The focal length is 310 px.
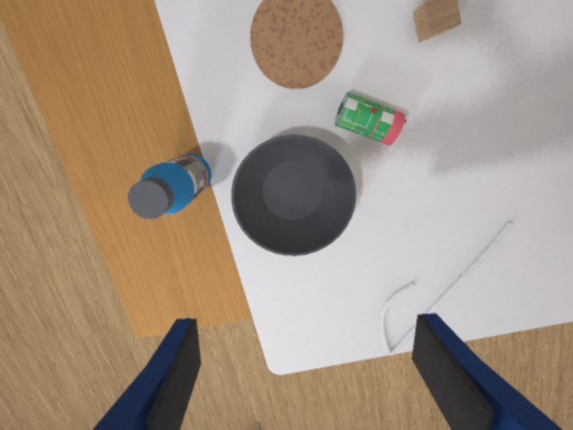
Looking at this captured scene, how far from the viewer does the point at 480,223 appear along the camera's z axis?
0.35 m

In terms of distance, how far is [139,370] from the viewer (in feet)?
4.50

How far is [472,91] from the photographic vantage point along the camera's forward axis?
31.2 centimetres

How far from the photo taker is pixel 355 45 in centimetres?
29.9

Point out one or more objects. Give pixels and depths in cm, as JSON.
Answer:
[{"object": "cube", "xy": [435, 18], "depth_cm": 26.8}, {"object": "bottle", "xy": [169, 186], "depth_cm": 24.0}, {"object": "bowl", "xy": [293, 195], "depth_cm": 34.1}, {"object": "coaster", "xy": [296, 40], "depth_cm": 29.4}, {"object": "battery", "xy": [369, 119], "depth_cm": 28.8}]

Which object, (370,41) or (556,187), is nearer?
(370,41)

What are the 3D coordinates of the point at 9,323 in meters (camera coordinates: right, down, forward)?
(-1.168, 0.455, 1.296)

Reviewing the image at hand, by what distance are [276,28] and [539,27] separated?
25.2cm

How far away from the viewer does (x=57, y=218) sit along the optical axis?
115.5 cm

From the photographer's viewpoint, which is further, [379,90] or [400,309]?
[400,309]

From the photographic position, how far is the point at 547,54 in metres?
0.30

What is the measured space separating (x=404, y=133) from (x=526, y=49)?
0.445 feet

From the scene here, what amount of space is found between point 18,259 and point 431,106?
152.1 centimetres

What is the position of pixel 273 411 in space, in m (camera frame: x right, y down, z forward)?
(-0.061, 0.925, 1.448)

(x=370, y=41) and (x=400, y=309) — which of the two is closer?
(x=370, y=41)

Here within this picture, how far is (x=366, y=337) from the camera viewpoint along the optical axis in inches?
15.89

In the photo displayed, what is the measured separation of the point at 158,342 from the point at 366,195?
4.279 ft

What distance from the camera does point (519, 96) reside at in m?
0.31
